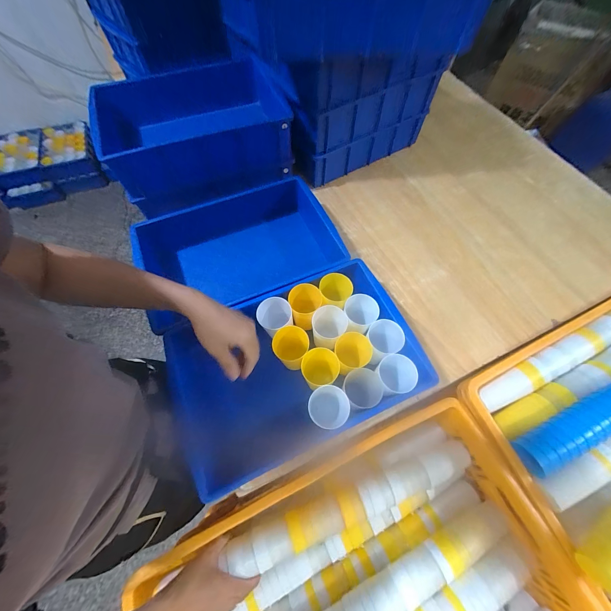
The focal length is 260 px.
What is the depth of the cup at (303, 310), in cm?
52.2
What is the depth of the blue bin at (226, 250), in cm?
60.7
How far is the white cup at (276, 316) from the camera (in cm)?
50.8
